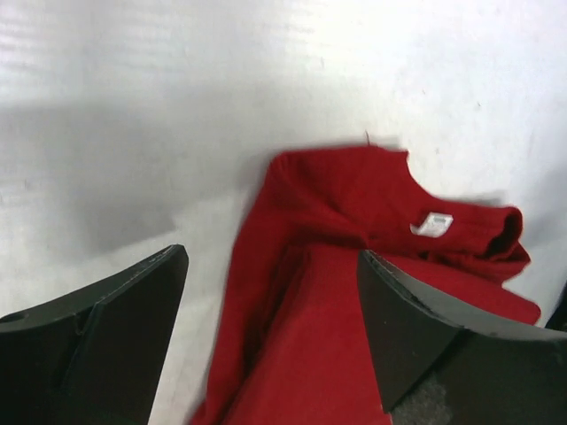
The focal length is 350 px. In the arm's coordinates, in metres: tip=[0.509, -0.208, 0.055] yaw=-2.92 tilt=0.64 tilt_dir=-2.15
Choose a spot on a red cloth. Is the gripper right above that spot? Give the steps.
Red cloth: pixel (292, 363)
Where the gripper would land: (240, 222)
Error right in the image ≈ 0.015 m
Error up in the image ≈ -0.076 m
Image right, in the arm's axes = (cos(yaw), sin(yaw)) = (cos(-2.92), sin(-2.92)) = (-0.976, -0.220)
Image up, in the arm's axes = (-sin(yaw), cos(yaw)) = (0.220, -0.976)
Move = error right × image right + error up × image up = 0.015 × (-0.976, -0.220) + (-0.076) × (0.220, -0.976) = (-0.031, 0.071) m
Goal = tip + move = (0.509, -0.208) + (-0.031, 0.071) = (0.478, -0.137) m
Distance to move = √((-0.031)² + 0.071²) = 0.077 m
Lined up (within 0.02 m)? 0.077 ≥ 0.02, so no
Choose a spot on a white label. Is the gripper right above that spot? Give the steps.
White label: pixel (436, 225)
Where the gripper would land: (240, 222)
Error right in the image ≈ 0.138 m
Error up in the image ≈ -0.029 m
Image right, in the arm's axes = (cos(yaw), sin(yaw)) = (cos(-2.92), sin(-2.92)) = (-0.976, -0.220)
Image up, in the arm's axes = (-sin(yaw), cos(yaw)) = (0.220, -0.976)
Move = error right × image right + error up × image up = 0.138 × (-0.976, -0.220) + (-0.029) × (0.220, -0.976) = (-0.141, -0.002) m
Goal = tip + move = (0.509, -0.208) + (-0.141, -0.002) = (0.368, -0.210) m
Distance to move = √((-0.141)² + (-0.002)²) = 0.141 m
Lined up (within 0.02 m)? 0.141 ≥ 0.02, so no
